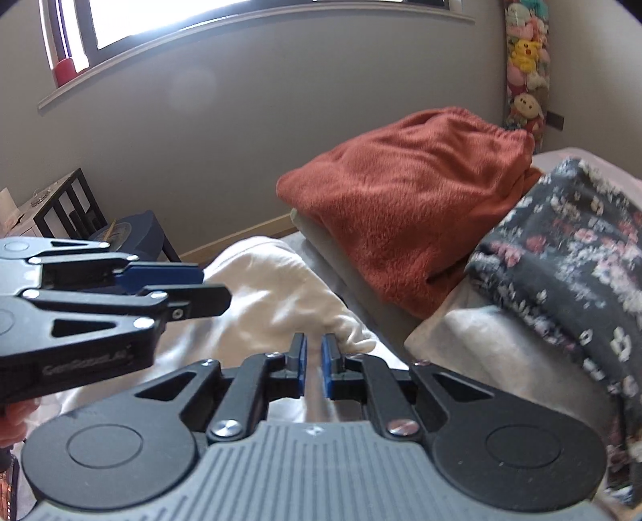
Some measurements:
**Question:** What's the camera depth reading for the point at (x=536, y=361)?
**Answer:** around 0.137 m

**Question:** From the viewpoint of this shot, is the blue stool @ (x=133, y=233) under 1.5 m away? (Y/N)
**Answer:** Y

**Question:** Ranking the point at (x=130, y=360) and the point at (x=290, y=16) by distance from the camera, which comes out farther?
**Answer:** the point at (x=290, y=16)

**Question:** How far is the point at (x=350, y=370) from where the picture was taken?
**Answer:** around 0.095 m

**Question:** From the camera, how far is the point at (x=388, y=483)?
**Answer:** around 0.041 m

